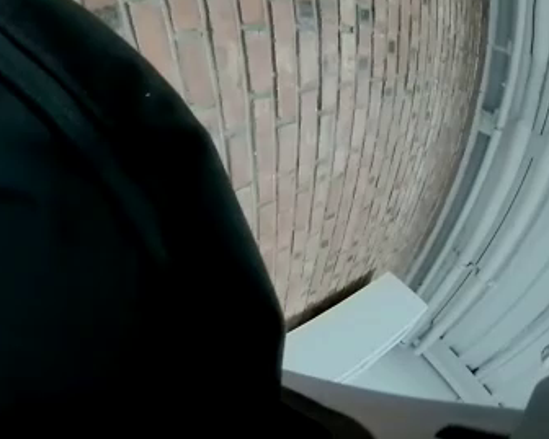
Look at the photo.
Which one is farther, camera-wise: point (347, 338) or point (236, 147)?
A. point (347, 338)
B. point (236, 147)
Answer:
A
Which one is farther, camera-wise: point (342, 160) or point (381, 232)?
A. point (381, 232)
B. point (342, 160)
Answer:
A
Which one is farther, camera-wise: point (241, 26) or point (250, 110)?
A. point (250, 110)
B. point (241, 26)
Answer:
A
Need depth of point (415, 185) from the camera.
A. 43.0in
B. 19.7in
Answer:
A
